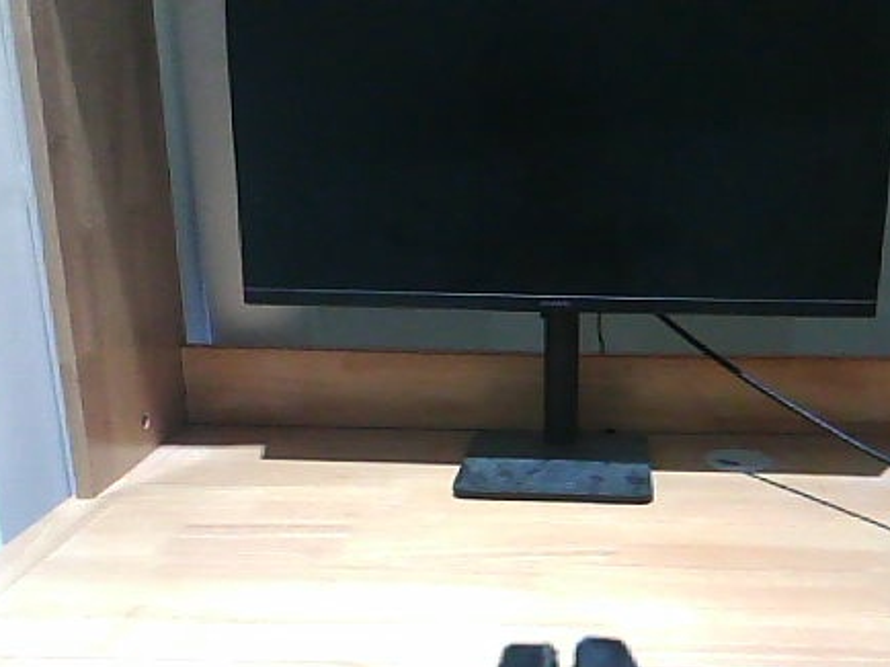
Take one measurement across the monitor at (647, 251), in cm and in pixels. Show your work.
True size ≈ 53.3 cm
Opposite edges: (240, 251), (880, 251)
Apparent size = 880 - 240 = 640 px
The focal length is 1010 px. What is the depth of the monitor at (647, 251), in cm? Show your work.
Distance = focal length · true size / apparent size = 1010 · 53.3 / 640 = 84.1 cm
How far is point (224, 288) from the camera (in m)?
1.040
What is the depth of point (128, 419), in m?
0.910
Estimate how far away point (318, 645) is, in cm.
62.4
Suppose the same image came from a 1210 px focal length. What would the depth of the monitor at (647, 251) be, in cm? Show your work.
Distance = focal length · true size / apparent size = 1210 · 53.3 / 640 = 100.8 cm
